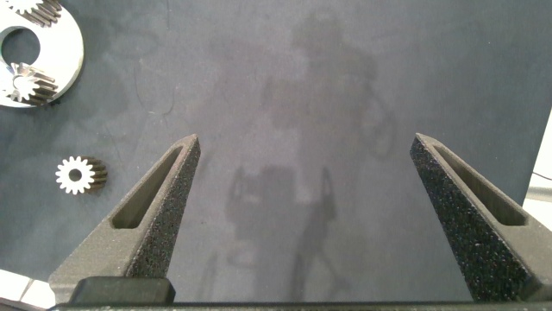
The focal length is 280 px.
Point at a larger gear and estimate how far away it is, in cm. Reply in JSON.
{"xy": [31, 87], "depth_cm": 30.1}
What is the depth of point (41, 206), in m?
0.329
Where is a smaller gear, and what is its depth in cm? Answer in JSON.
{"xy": [81, 173], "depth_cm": 31.8}
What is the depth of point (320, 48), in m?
0.342
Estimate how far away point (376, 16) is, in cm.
34.5
